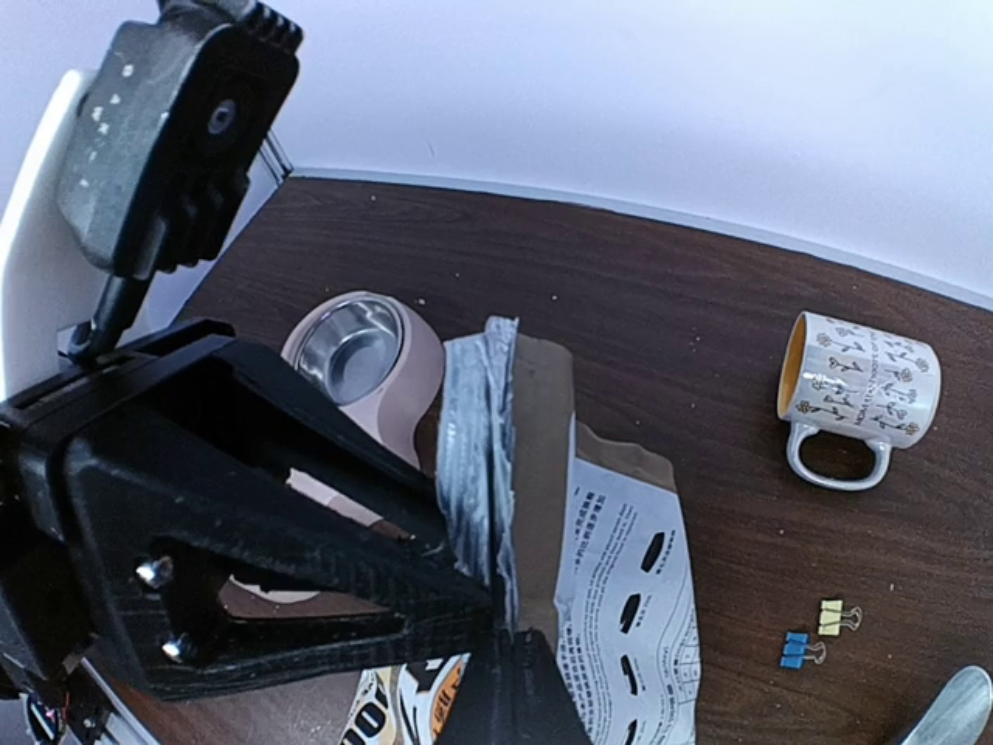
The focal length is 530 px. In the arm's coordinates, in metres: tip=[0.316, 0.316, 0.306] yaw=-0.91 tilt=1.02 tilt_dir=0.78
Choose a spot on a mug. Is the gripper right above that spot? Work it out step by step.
Mug: pixel (857, 381)
Spot straight below the gripper: (590, 672)
Gap right in the picture ≈ 0.214 m
Gap up in the picture ≈ 0.164 m
Picture right, in the arm's axes = (cos(yaw), sin(yaw)) = (cos(-0.91), sin(-0.91)) = (0.614, -0.790)
Picture up, in the arm's axes = (-sin(yaw), cos(yaw)) = (0.790, 0.614)
Move = gap right · picture right + gap up · picture up = 0.214 · (0.614, -0.790) + 0.164 · (0.790, 0.614) = (0.261, -0.068) m
Target = tip + move = (0.316, 0.316) + (0.261, -0.068) = (0.577, 0.248) m
Distance to move = √(0.261² + (-0.068)²) = 0.270 m
Lined up (within 0.02 m)? 0.270 ≥ 0.02, so no
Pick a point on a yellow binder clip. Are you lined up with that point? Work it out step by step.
Yellow binder clip: pixel (835, 620)
Spot straight below the gripper: (590, 672)
Gap right in the picture ≈ 0.186 m
Gap up in the picture ≈ 0.011 m
Picture right, in the arm's axes = (cos(yaw), sin(yaw)) = (cos(-0.91), sin(-0.91)) = (0.614, -0.790)
Picture up, in the arm's axes = (-sin(yaw), cos(yaw)) = (0.790, 0.614)
Move = gap right · picture right + gap up · picture up = 0.186 · (0.614, -0.790) + 0.011 · (0.790, 0.614) = (0.123, -0.140) m
Target = tip + move = (0.316, 0.316) + (0.123, -0.140) = (0.439, 0.176) m
Distance to move = √(0.123² + (-0.140)²) = 0.186 m
Lined up (within 0.02 m)? 0.186 ≥ 0.02, so no
